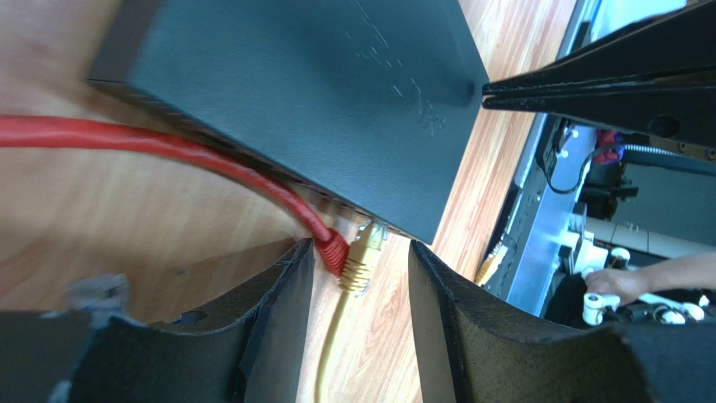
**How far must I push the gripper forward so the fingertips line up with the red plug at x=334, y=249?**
6 millimetres

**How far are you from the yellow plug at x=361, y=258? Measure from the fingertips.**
16 millimetres

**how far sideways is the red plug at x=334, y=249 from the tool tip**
12 millimetres left

